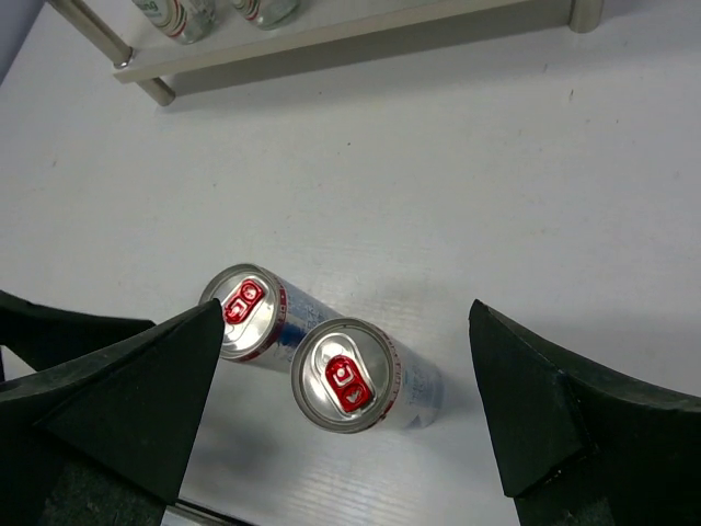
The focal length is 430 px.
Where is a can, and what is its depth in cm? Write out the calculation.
Location: (358, 378)
Endpoints: (367, 322), (367, 429)
Apparent size = 429 - 322 = 107 px
Physical size ≈ 4.6 cm
Depth = focal length * physical size / apparent size = 430 * 4.6 / 107 = 18.5 cm
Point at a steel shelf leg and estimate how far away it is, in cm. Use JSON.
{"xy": [85, 24], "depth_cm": 42.2}
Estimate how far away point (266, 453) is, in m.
0.333
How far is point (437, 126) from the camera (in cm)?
38.0
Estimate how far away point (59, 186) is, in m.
0.539
